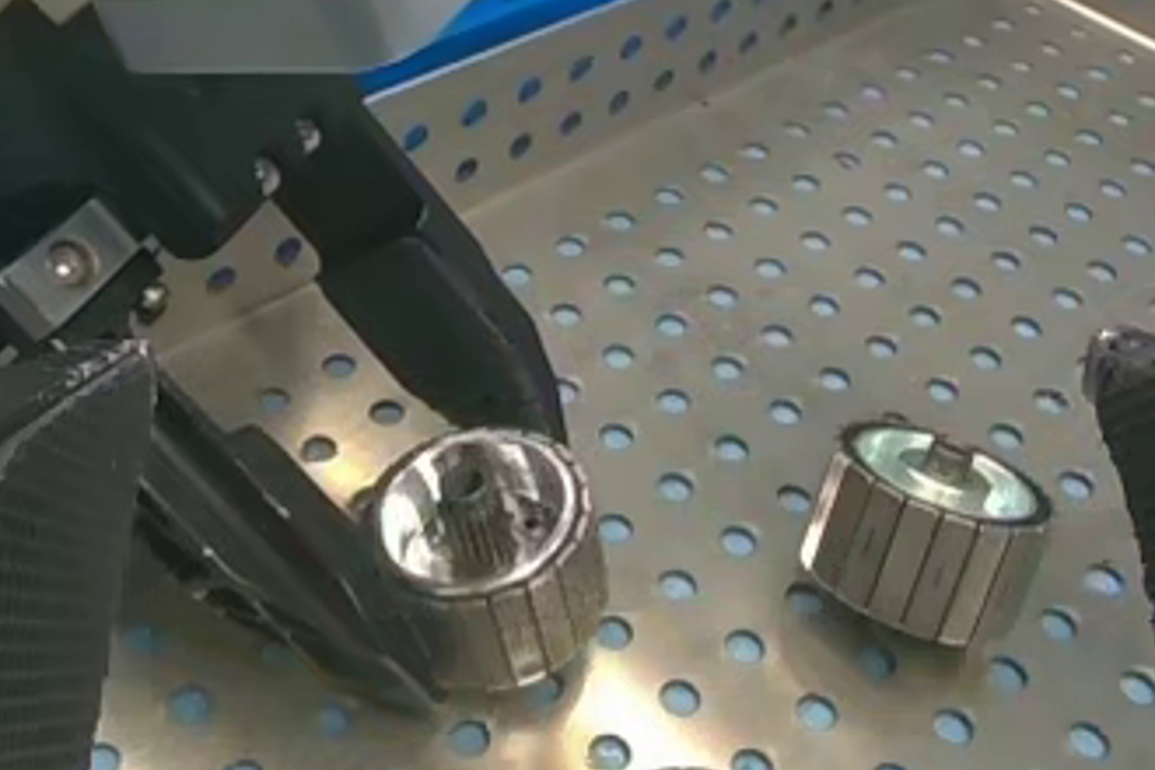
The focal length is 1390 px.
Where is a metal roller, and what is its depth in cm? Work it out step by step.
Location: (925, 533)
Edges: (822, 495), (1030, 576)
Span in pixels = sqrt((1030 - 822)^2 + (576 - 495)^2) = 223 px
Actual span ≈ 3.5 cm
Distance = focal length * actual span / span in pixels = 1390 * 3.5 / 223 = 21.8 cm
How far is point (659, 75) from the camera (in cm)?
33.8
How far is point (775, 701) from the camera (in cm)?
22.3
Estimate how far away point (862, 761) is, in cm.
21.5
